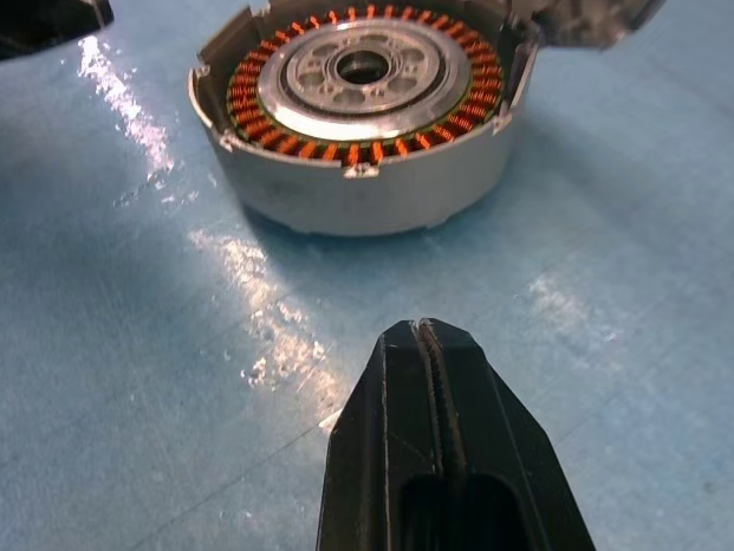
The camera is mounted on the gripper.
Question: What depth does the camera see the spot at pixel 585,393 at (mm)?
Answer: Estimated at 108 mm.

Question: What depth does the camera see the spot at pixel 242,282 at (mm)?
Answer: Estimated at 135 mm.

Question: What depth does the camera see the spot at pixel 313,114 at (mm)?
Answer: Estimated at 132 mm.

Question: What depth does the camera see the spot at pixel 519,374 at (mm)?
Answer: Estimated at 113 mm.

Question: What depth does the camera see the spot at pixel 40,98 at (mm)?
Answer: Estimated at 192 mm.

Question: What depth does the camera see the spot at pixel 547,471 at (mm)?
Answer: Estimated at 61 mm.

